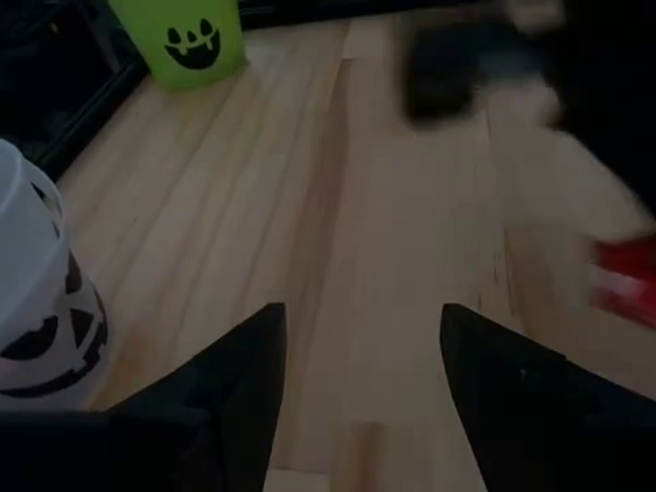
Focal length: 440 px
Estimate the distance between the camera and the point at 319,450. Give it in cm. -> 20.6
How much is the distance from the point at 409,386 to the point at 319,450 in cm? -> 5.4
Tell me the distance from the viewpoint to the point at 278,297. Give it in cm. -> 27.3
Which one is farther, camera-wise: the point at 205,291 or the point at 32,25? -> point at 32,25
